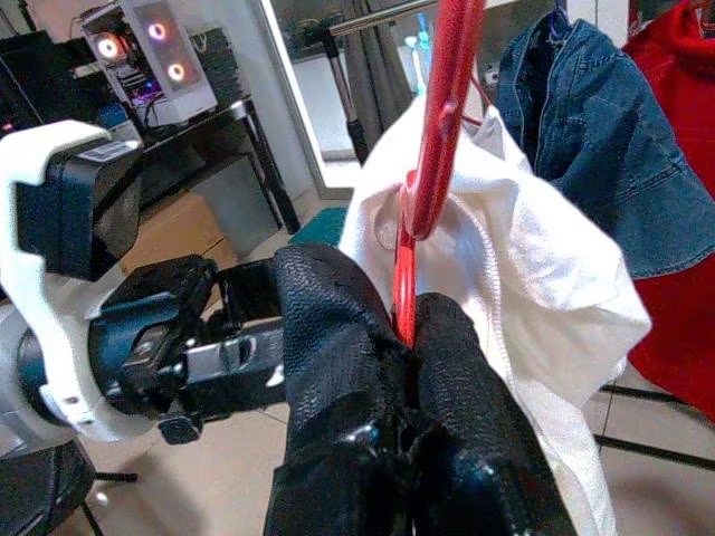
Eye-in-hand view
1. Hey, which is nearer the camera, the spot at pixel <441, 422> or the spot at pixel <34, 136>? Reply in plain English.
Looks like the spot at pixel <441, 422>.
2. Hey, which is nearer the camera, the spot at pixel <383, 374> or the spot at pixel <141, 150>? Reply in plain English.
Looks like the spot at pixel <383, 374>.
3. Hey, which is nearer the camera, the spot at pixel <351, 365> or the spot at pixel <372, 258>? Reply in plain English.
Looks like the spot at pixel <351, 365>.
